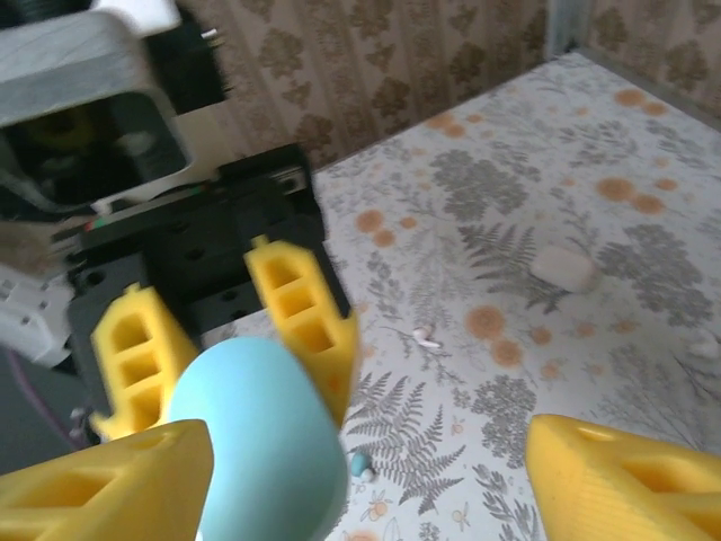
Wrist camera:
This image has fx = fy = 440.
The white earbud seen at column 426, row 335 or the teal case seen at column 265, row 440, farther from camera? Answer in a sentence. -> Comparing the teal case seen at column 265, row 440 and the white earbud seen at column 426, row 335, the more distant object is the white earbud.
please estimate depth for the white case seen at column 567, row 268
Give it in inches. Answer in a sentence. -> From the lens, the white case seen at column 567, row 268 is about 18.1 inches away.
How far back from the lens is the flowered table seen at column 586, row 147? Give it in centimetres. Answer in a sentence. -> In this image, the depth of the flowered table seen at column 586, row 147 is roughly 58.0 centimetres.
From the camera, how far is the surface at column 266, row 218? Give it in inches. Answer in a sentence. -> Looking through the camera, the surface at column 266, row 218 is about 5.8 inches away.
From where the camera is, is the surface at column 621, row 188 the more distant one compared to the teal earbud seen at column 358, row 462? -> yes
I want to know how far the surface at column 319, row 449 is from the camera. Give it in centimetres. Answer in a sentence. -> Seen from the camera, the surface at column 319, row 449 lies at a depth of 10.6 centimetres.
